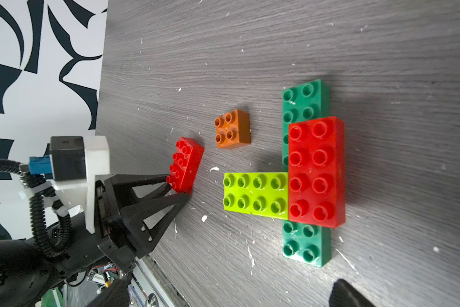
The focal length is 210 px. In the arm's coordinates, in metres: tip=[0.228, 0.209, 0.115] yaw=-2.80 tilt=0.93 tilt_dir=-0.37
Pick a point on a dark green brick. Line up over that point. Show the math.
Dark green brick: pixel (305, 242)
Spot straight below the gripper: (317, 250)
Error right in the picture ≈ -0.009 m
Error up in the picture ≈ 0.003 m
Picture right, in the arm's axes = (cos(yaw), sin(yaw)) = (cos(-2.80), sin(-2.80)) = (-0.942, -0.335)
Picture up, in the arm's axes = (-sin(yaw), cos(yaw)) = (0.335, -0.942)
Move = error right × picture right + error up × picture up = -0.009 × (-0.942, -0.335) + 0.003 × (0.335, -0.942) = (0.009, 0.000) m
New position = tip + move = (0.228, 0.209) + (0.009, 0.000) = (0.237, 0.209) m
Length of the move = √(0.009² + 0.000²) = 0.009 m
Lined up to begin with (within 0.02 m)? 0.009 < 0.02, so yes
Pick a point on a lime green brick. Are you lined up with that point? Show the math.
Lime green brick: pixel (254, 194)
Spot straight below the gripper: (317, 250)
Error right in the picture ≈ -0.042 m
Error up in the picture ≈ 0.036 m
Picture right, in the arm's axes = (cos(yaw), sin(yaw)) = (cos(-2.80), sin(-2.80)) = (-0.942, -0.335)
Picture up, in the arm's axes = (-sin(yaw), cos(yaw)) = (0.335, -0.942)
Move = error right × picture right + error up × picture up = -0.042 × (-0.942, -0.335) + 0.036 × (0.335, -0.942) = (0.052, -0.020) m
New position = tip + move = (0.228, 0.209) + (0.052, -0.020) = (0.280, 0.189) m
Length of the move = √(0.052² + (-0.020)²) = 0.056 m
Lined up (within 0.02 m)? 0.056 ≥ 0.02, so no
